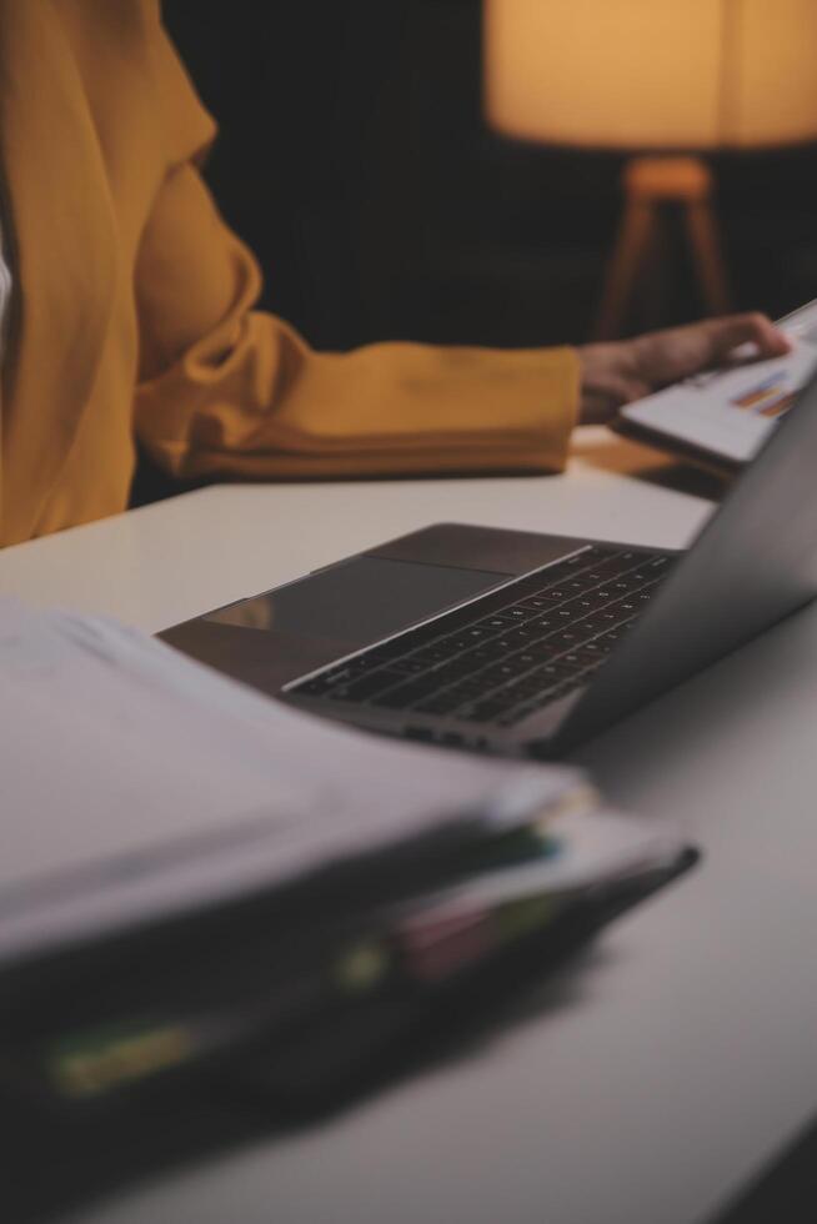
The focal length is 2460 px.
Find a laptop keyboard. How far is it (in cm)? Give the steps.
Pixel: (502, 643)
Opposite edges: (289, 692), (671, 565)
Size in the image = sqrt((671 - 289)^2 + (692 - 565)^2) = 403 px
Actual size: about 18.7 cm
Distance = focal length * actual size / size in the image = 2460 * 18.7 / 403 = 114.1 cm
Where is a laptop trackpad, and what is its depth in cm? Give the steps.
Pixel: (357, 601)
Opposite edges: (203, 618), (507, 576)
Size in the image = sqrt((507 - 203)^2 + (618 - 576)^2) = 307 px
Actual size: about 15.6 cm
Distance = focal length * actual size / size in the image = 2460 * 15.6 / 307 = 125.0 cm
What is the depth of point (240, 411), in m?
1.612
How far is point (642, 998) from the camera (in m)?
0.935
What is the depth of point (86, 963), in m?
0.855
